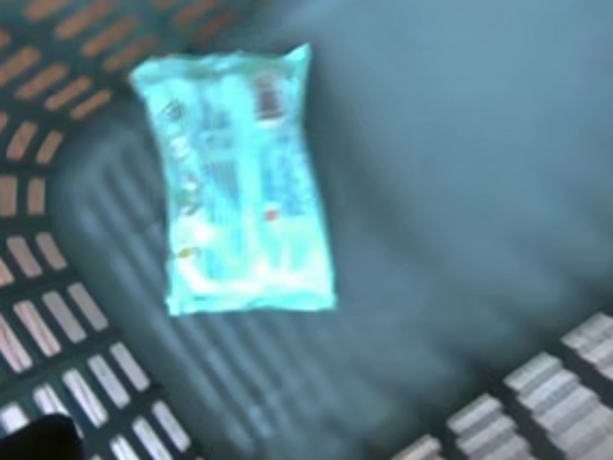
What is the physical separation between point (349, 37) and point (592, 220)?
0.161m

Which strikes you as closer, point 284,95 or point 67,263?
point 284,95

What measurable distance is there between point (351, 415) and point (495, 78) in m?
0.194

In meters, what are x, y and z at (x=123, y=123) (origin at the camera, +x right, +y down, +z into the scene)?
(-0.091, -0.055, 0.376)

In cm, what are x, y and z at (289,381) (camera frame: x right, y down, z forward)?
(-0.7, 7.9, 37.4)

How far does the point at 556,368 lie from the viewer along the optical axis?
13.29 inches

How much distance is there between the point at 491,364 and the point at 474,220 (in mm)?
77

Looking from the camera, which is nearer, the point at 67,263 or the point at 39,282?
the point at 39,282

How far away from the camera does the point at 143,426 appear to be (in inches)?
13.61

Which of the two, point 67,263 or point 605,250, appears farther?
point 67,263

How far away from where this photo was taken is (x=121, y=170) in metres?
0.380

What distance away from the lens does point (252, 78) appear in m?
0.353

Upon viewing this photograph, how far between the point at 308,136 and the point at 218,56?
0.196 ft

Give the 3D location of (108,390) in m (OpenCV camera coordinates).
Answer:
(-0.089, 0.073, 0.342)

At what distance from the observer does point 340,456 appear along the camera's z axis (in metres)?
0.369

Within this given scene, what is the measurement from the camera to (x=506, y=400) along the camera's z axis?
34.3cm

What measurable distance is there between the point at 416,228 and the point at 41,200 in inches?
7.38

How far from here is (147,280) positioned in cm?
38.1

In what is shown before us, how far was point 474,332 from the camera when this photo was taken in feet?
1.188

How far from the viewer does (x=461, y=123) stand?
363 millimetres

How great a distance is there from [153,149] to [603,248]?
241 millimetres
